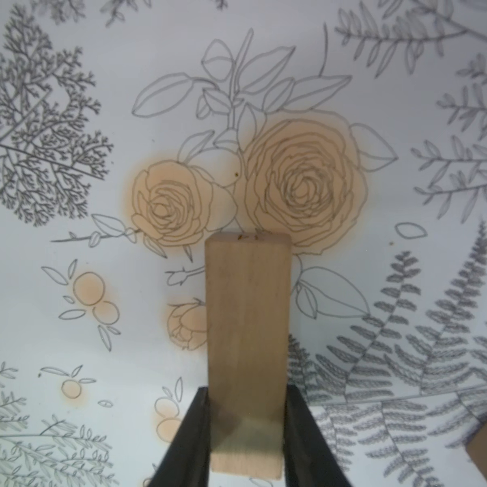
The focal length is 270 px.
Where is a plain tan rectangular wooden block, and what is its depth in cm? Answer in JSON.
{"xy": [248, 261], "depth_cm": 7.6}
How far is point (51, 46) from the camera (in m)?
0.084
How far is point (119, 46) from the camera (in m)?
0.082
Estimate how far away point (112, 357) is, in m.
0.105
